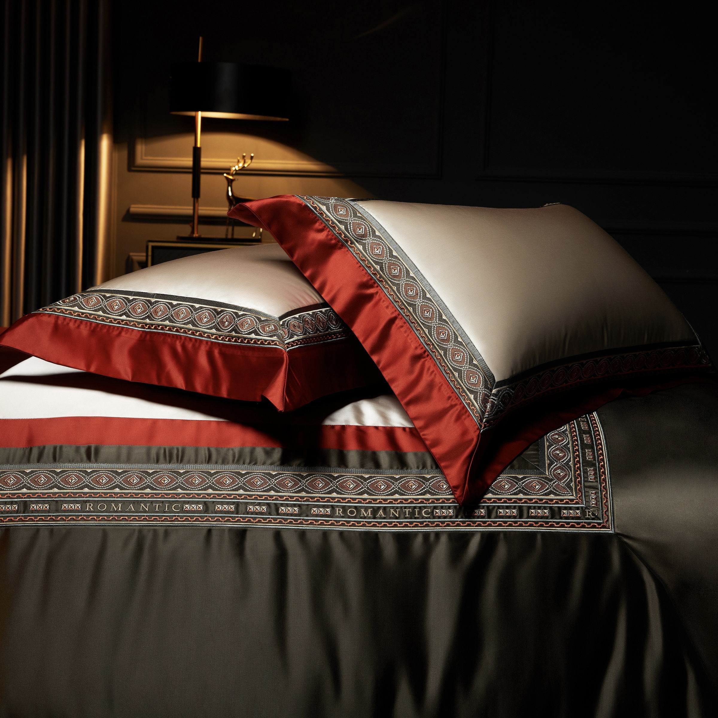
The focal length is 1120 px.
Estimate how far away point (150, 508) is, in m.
1.262
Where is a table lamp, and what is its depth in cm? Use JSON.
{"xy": [225, 100], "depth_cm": 304.0}
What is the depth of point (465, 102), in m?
3.636
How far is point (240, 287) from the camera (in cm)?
142.8
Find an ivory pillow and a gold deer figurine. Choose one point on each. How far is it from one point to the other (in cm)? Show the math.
Ivory pillow: at (485, 317), depth ≈ 131.7 cm
Gold deer figurine: at (230, 191), depth ≈ 320.1 cm
Offset in the image plane ≈ 67.3 cm
Depth offset = 320.1 − 131.7 = 188.4 cm
Straight-line distance = √(offset in the image plane² + depth offset²) = √(67.3² + 188.4²) = 200.1 cm
